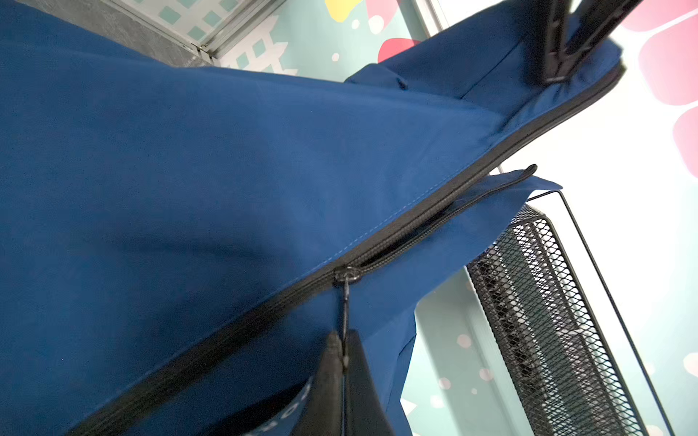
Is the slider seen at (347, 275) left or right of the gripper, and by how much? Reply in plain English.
0.001 metres to the right or so.
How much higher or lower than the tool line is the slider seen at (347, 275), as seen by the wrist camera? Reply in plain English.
Move 0.018 metres up.
